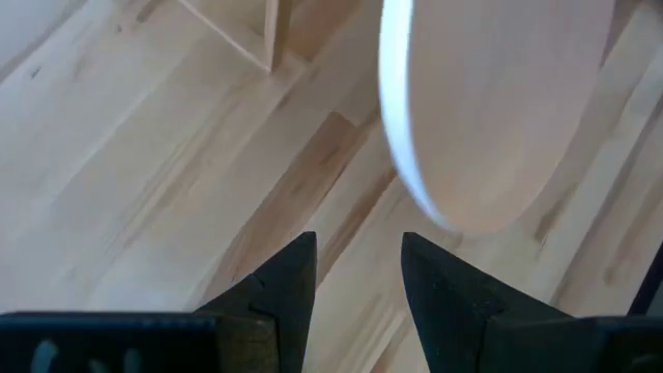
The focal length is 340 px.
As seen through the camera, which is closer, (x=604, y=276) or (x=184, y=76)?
(x=184, y=76)

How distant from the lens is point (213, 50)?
30.4 centimetres

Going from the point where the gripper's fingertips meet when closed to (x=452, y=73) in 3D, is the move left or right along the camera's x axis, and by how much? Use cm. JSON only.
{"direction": "right", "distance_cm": 4.3}

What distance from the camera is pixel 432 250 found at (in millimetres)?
91

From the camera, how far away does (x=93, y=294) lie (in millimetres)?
270

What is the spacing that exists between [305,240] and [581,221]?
0.404m

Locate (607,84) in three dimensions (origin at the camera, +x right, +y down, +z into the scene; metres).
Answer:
(0.331, -0.127, 0.401)

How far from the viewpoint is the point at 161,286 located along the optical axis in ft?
0.924

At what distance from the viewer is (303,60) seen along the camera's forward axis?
1.056 feet

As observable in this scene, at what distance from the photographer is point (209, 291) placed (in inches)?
11.40

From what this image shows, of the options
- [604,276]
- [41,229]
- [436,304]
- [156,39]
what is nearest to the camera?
[436,304]

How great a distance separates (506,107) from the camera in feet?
0.589

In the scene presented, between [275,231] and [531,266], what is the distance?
0.276m

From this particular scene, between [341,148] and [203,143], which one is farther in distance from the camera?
[341,148]

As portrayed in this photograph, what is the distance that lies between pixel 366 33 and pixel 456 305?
32.3cm

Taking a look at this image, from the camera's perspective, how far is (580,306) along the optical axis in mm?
368

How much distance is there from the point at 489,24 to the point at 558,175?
0.939 ft

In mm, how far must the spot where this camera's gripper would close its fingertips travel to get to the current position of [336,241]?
209

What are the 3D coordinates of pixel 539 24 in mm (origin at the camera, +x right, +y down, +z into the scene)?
(112, -90, 181)

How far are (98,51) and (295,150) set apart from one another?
0.613ft

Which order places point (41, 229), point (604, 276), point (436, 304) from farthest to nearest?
point (604, 276)
point (41, 229)
point (436, 304)

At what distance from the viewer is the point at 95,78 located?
0.923 ft

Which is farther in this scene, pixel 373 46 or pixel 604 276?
pixel 604 276

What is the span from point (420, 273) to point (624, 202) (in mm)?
440

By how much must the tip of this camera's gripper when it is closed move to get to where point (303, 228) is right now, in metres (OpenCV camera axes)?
(-0.038, 0.017, 0.201)

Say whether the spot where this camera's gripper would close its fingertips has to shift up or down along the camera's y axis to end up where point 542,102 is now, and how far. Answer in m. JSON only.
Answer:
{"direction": "up", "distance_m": 0.070}

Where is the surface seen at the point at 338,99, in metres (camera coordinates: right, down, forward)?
(0.004, -0.087, 0.327)
